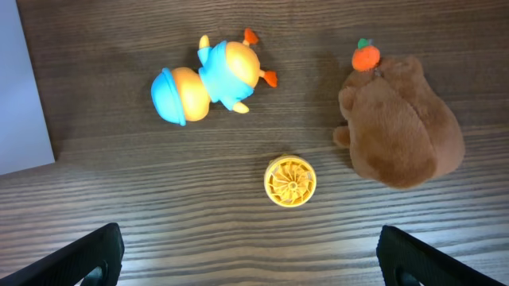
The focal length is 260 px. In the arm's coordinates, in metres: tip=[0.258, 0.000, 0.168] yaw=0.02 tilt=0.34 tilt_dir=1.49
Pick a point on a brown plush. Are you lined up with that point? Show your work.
Brown plush: pixel (402, 136)
Going straight down, the gripper lands at: (246, 159)
Offset right in the picture ≈ 0.113 m
Offset up in the picture ≈ 0.031 m
Picture right, in the arm's axes = (cos(yaw), sin(yaw)) = (cos(0.02), sin(0.02)) = (1.000, 0.020)
Picture up, in the arm's axes = (-sin(yaw), cos(yaw)) = (-0.020, 1.000)
Move = offset right * picture right + offset up * picture up = 0.113 * (1.000, 0.020) + 0.031 * (-0.020, 1.000) = (0.112, 0.033) m
Target = tip + move = (0.258, 0.000) + (0.112, 0.033) = (0.370, 0.033) m
Length of the move = sqrt(0.112^2 + 0.033^2) = 0.117 m
Lined up (within 0.02 m)? 0.117 >= 0.02, so no
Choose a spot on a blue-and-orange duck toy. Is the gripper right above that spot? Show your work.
Blue-and-orange duck toy: pixel (223, 83)
Going straight down, the gripper lands at: (246, 159)
Offset right in the picture ≈ -0.021 m
Offset up in the picture ≈ 0.074 m
Picture right, in the arm's axes = (cos(yaw), sin(yaw)) = (cos(0.02), sin(0.02)) = (1.000, 0.020)
Picture up, in the arm's axes = (-sin(yaw), cos(yaw)) = (-0.020, 1.000)
Move = offset right * picture right + offset up * picture up = -0.021 * (1.000, 0.020) + 0.074 * (-0.020, 1.000) = (-0.022, 0.074) m
Target = tip + move = (0.258, 0.000) + (-0.022, 0.074) = (0.236, 0.074) m
Length of the move = sqrt((-0.022)^2 + 0.074^2) = 0.077 m
Lined up (within 0.02 m)? 0.077 >= 0.02, so no
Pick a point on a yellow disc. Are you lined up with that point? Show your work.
Yellow disc: pixel (290, 175)
Going straight down, the gripper lands at: (246, 159)
Offset right in the picture ≈ 0.042 m
Offset up in the picture ≈ -0.012 m
Picture right, in the arm's axes = (cos(yaw), sin(yaw)) = (cos(0.02), sin(0.02)) = (1.000, 0.020)
Picture up, in the arm's axes = (-sin(yaw), cos(yaw)) = (-0.020, 1.000)
Move = offset right * picture right + offset up * picture up = 0.042 * (1.000, 0.020) + (-0.012) * (-0.020, 1.000) = (0.042, -0.011) m
Target = tip + move = (0.258, 0.000) + (0.042, -0.011) = (0.300, -0.011) m
Length of the move = sqrt(0.042^2 + (-0.011)^2) = 0.043 m
Lined up (within 0.02 m)? 0.043 >= 0.02, so no
